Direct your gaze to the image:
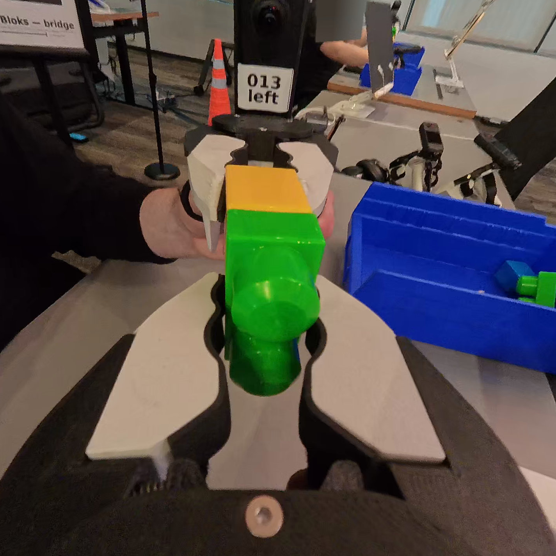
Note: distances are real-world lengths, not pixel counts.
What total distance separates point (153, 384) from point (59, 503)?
1.10 inches

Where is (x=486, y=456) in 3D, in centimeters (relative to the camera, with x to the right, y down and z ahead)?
(4.2, 3.6, 6.3)

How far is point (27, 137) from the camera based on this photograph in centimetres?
31.7

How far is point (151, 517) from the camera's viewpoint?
0.153 ft

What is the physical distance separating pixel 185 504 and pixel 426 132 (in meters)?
0.970

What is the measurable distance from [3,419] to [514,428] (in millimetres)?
487

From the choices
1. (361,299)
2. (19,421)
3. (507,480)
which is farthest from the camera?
(361,299)

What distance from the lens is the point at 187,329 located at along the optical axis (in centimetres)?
9.3

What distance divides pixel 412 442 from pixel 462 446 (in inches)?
0.40

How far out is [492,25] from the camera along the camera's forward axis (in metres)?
3.999

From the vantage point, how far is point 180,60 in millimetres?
4868

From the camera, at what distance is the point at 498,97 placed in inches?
167.70

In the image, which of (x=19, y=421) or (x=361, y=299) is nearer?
(x=19, y=421)

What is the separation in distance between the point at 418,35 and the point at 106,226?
16.997 ft

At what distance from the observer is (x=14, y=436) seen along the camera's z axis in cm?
24.7

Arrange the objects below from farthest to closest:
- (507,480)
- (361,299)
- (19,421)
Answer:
(361,299)
(19,421)
(507,480)

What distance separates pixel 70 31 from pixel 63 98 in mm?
1075

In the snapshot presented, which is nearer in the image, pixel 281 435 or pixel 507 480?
pixel 507 480

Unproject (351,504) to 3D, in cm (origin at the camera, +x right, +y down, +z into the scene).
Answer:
(1.2, 3.8, 5.0)

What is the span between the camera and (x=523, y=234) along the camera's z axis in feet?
1.579

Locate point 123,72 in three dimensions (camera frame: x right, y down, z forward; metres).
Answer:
(-1.458, -1.899, 3.010)

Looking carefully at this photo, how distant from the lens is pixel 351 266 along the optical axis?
408 millimetres
